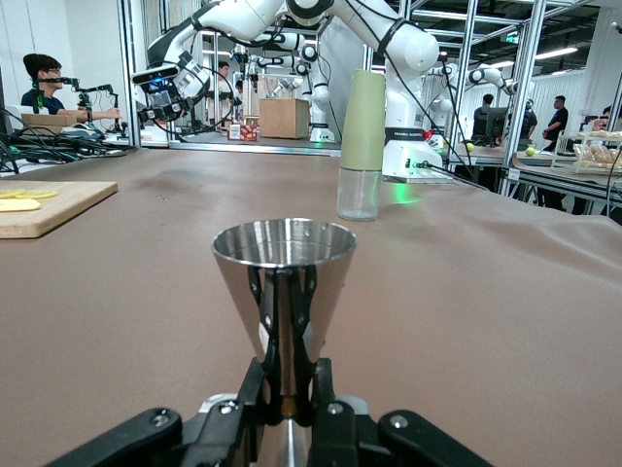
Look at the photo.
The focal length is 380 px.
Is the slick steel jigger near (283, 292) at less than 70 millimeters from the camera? no
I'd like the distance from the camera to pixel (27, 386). 216 millimeters
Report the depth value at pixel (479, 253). 493 millimeters
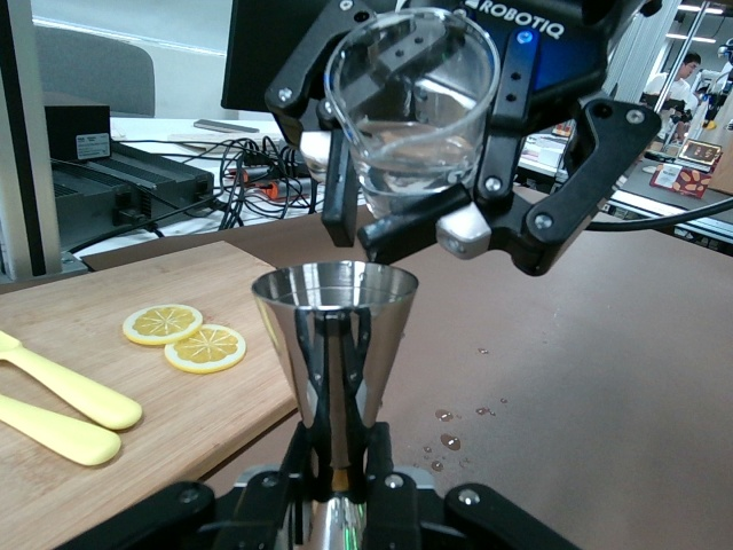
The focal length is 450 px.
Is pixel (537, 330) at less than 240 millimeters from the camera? no
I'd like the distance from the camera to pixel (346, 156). 180 millimeters
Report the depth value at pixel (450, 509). 106 millimeters
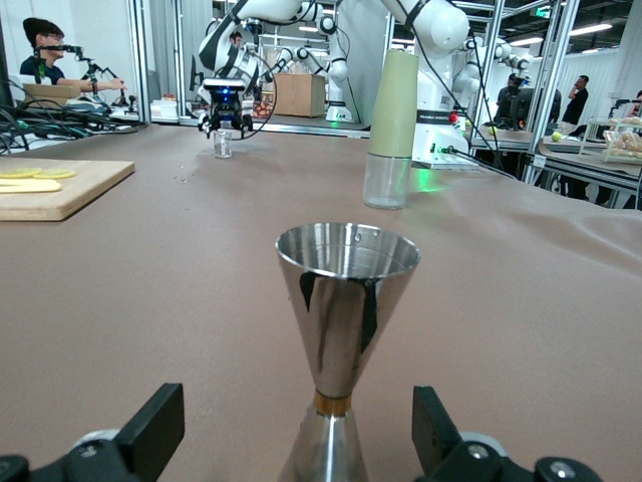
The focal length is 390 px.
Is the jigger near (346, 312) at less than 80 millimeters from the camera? no
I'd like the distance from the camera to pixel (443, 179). 934 millimeters
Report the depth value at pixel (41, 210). 458 millimeters
